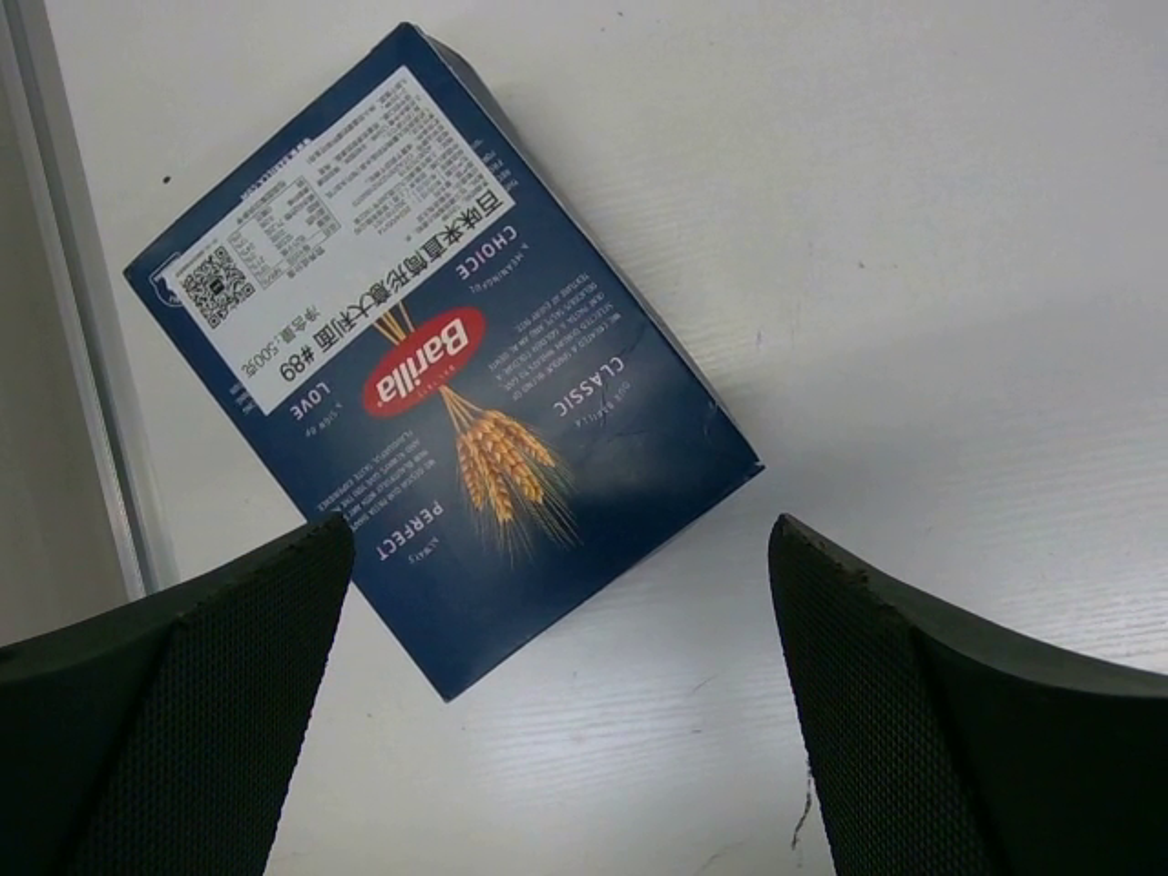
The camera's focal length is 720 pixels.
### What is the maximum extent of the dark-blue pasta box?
Lengthwise, the dark-blue pasta box comes in at around 19.4 cm.

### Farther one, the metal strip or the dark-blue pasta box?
Seen from the camera, of the metal strip and the dark-blue pasta box the further one is the metal strip.

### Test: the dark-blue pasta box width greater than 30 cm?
no

